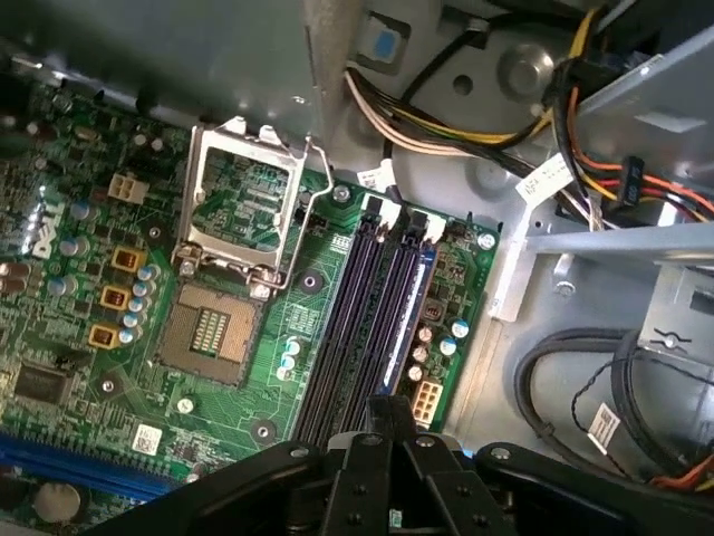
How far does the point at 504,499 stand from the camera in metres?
0.10

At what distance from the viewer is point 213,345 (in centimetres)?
20.5

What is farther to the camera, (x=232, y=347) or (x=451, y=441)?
(x=232, y=347)

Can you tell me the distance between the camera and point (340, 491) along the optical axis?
0.09m

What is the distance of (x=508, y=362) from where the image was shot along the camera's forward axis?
228 mm

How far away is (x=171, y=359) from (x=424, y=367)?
11.7 centimetres

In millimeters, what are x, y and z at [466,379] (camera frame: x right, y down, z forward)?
(56, 54, 225)

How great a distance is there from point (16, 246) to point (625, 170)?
0.27 meters

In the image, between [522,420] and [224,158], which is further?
[522,420]

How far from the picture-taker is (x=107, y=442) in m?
0.20

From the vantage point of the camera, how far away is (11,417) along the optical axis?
0.20 m

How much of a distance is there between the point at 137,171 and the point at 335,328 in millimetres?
115

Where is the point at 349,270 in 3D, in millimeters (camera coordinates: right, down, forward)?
(-4, -1, 201)

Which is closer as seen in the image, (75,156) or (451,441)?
(451,441)

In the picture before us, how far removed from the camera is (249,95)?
148 mm

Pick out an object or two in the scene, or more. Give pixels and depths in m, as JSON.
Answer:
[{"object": "small white power connector", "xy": [426, 398], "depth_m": 0.201}, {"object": "ram", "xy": [409, 318], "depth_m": 0.199}]

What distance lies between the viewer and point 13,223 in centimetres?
19.9

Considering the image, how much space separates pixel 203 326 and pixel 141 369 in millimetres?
36
